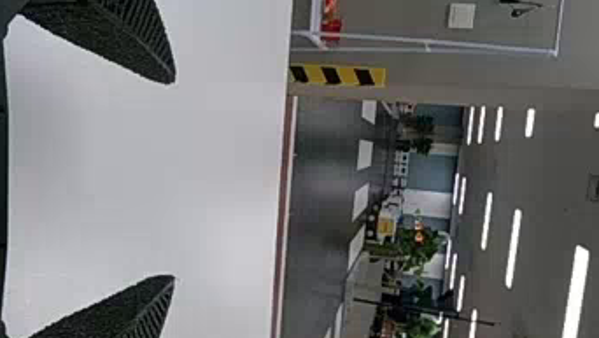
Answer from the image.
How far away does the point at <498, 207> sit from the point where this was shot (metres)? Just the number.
7.18
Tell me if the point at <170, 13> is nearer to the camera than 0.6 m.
yes
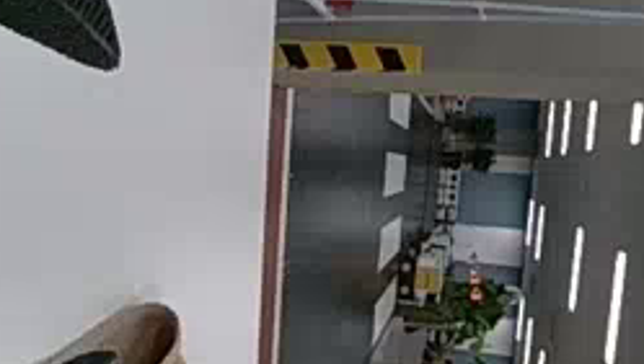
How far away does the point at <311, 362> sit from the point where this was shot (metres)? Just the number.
3.96
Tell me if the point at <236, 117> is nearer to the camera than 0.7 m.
yes
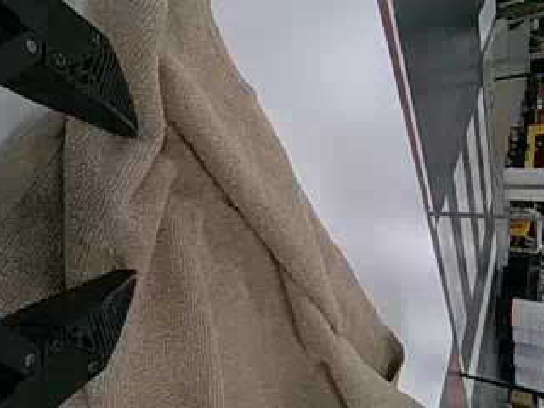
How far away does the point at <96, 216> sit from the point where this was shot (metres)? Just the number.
0.17
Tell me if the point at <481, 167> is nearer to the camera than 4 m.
no
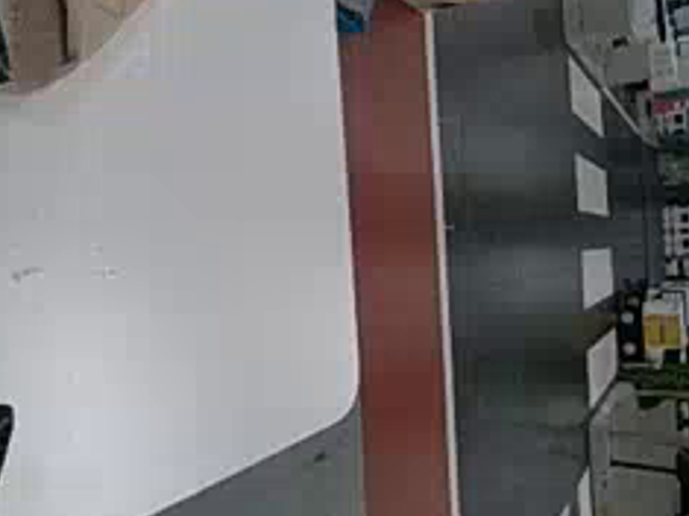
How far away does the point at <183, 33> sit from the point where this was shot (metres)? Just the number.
0.38
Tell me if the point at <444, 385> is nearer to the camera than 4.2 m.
yes
